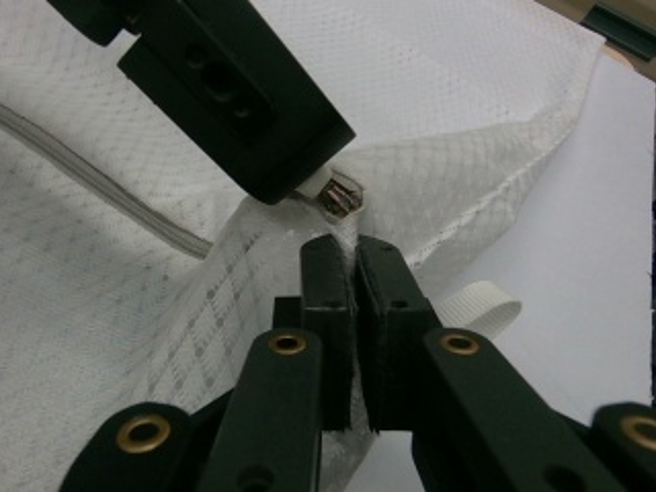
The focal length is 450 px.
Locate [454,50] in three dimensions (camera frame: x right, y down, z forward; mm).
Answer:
(84, -131, 301)

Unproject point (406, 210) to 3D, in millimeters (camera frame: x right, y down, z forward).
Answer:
(23, -10, 131)

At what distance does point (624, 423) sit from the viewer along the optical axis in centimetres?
5.6

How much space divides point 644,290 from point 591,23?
1350mm

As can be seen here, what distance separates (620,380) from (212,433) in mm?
178

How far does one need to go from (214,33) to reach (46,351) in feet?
0.325

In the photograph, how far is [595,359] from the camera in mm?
182

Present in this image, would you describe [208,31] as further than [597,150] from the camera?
No

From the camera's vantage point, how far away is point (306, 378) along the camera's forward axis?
61 millimetres

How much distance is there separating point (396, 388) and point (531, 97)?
277 mm

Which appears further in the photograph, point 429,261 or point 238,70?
point 429,261

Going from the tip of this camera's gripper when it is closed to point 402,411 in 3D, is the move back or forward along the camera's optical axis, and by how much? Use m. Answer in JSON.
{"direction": "back", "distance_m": 0.035}

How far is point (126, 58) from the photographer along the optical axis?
74mm

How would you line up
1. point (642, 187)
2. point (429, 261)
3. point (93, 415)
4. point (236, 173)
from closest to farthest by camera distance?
point (236, 173), point (93, 415), point (429, 261), point (642, 187)

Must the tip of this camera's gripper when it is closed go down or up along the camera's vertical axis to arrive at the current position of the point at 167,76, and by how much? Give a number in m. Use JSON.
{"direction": "up", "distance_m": 0.036}

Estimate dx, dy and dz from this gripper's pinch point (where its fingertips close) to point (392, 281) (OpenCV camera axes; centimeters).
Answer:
(0.8, 0.0, -3.0)

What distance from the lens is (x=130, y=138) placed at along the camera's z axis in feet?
0.570

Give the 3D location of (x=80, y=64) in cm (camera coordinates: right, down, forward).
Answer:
(-10.8, -7.9, 18.9)

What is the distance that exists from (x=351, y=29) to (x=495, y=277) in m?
0.178

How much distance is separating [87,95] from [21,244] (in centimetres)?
7.7

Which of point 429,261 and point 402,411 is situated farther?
point 429,261

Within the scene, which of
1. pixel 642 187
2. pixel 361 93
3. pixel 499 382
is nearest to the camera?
pixel 499 382

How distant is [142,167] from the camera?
168mm

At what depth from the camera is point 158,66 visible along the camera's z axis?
0.247 feet

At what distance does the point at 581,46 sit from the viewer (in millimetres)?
368

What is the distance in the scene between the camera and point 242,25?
2.93 inches

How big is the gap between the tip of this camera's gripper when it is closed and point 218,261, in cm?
3.1
